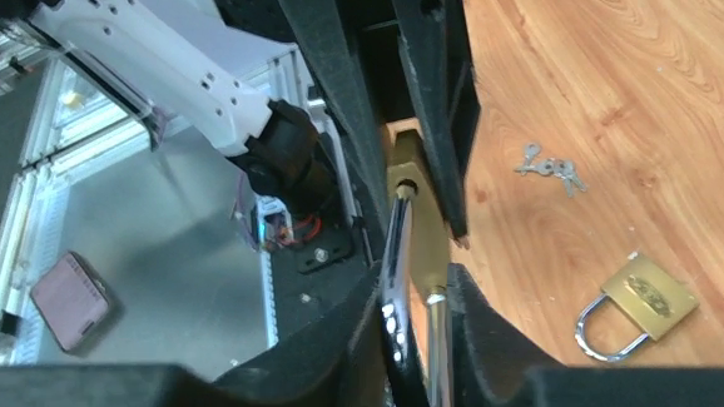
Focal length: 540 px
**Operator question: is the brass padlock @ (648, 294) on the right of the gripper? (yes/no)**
yes

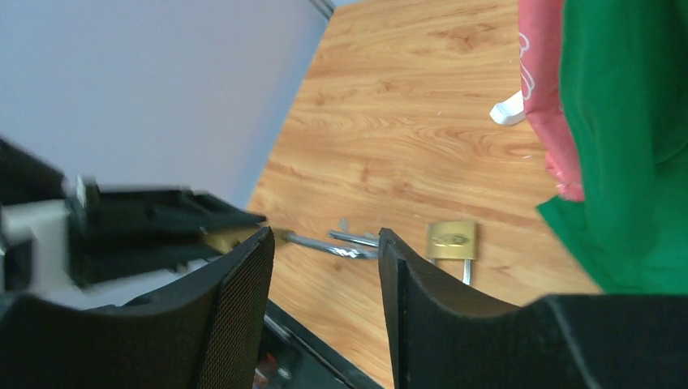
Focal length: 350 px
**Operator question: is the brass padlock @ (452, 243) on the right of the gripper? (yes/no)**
yes

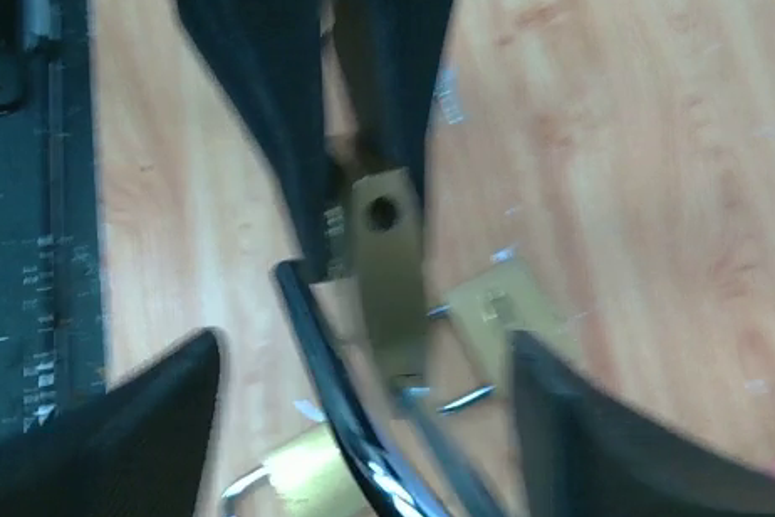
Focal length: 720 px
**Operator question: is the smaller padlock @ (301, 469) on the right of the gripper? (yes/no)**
no

